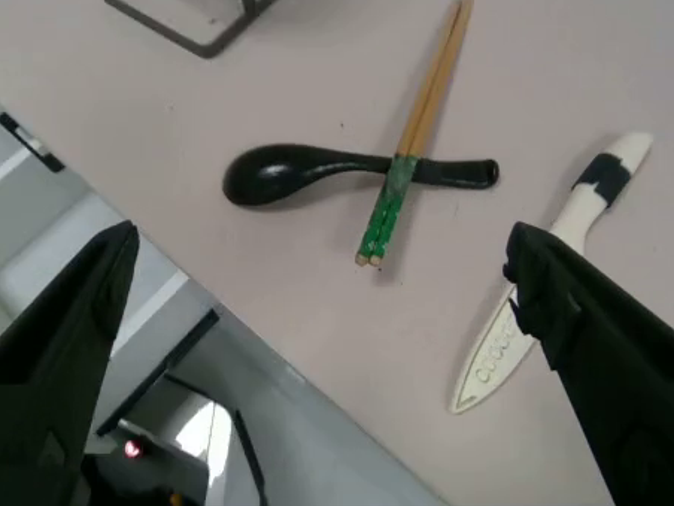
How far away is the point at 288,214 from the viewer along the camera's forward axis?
298mm

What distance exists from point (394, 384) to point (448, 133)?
0.529ft

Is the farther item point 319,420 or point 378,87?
point 319,420

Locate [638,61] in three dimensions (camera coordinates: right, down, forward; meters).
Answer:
(0.196, -0.125, 0.332)

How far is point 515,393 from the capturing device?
26.2 cm

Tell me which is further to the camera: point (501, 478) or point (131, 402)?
point (131, 402)

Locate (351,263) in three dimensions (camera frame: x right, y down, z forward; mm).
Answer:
(8, 6, 288)

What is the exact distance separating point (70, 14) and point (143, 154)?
134 millimetres

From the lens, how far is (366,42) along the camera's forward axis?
34.2 centimetres

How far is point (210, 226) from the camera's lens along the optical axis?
296 mm

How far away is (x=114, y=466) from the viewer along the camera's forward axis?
74.3 centimetres

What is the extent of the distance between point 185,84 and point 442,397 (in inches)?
10.31

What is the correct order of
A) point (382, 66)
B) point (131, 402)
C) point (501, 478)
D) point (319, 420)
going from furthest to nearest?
point (319, 420)
point (131, 402)
point (382, 66)
point (501, 478)

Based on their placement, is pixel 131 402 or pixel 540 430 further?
pixel 131 402

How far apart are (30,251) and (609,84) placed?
2.506 feet

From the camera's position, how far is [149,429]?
775 millimetres

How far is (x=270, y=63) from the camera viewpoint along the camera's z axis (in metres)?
0.338

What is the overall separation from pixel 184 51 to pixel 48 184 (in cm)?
47.1

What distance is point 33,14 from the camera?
338mm

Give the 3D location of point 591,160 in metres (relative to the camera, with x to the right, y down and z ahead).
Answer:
(0.154, -0.056, 0.309)

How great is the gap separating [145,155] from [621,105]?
30.8 centimetres

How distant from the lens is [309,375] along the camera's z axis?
0.870 ft

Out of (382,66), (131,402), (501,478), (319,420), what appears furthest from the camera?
(319,420)
